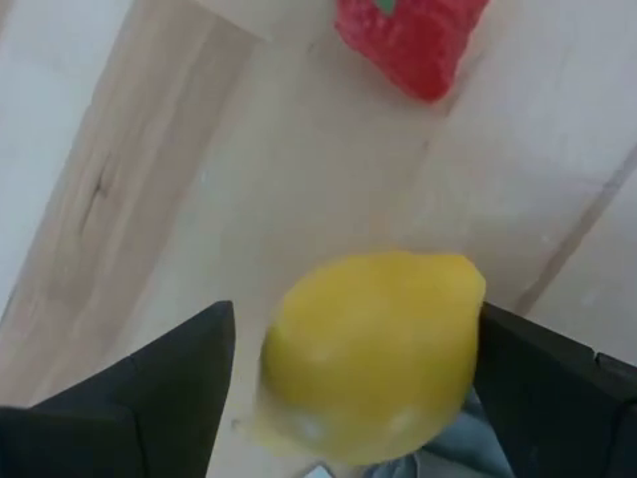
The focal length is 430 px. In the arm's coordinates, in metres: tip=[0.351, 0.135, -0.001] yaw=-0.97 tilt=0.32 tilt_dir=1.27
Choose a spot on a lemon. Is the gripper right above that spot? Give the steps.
Lemon: pixel (370, 352)
Spot straight below the gripper: (348, 313)
Gap right in the picture ≈ 0.007 m
Gap up in the picture ≈ -0.001 m
Picture right, in the arm's axes = (cos(yaw), sin(yaw)) = (cos(-0.97), sin(-0.97)) = (0.565, -0.825)
Picture up, in the arm's axes = (-sin(yaw), cos(yaw)) = (0.825, 0.565)
Move = gap right × picture right + gap up × picture up = 0.007 × (0.565, -0.825) + (-0.001) × (0.825, 0.565) = (0.003, -0.006) m
New position = tip + move = (0.351, 0.135) + (0.003, -0.006) = (0.354, 0.129) m
Length of the move = √(0.003² + (-0.006)²) = 0.007 m
Lined up (within 0.02 m)? 0.007 < 0.02, so yes
